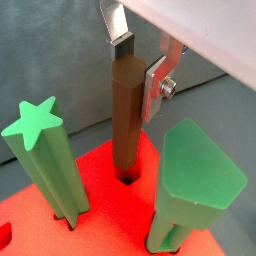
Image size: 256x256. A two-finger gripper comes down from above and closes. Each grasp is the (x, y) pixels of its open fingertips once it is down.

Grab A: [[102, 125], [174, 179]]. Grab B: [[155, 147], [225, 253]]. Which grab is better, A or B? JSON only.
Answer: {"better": "B", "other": "finger_hits_object"}

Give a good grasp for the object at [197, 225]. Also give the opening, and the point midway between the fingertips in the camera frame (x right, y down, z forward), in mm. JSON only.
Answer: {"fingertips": [[139, 163], [234, 246]], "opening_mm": 65, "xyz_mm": [36, 34, 101]}

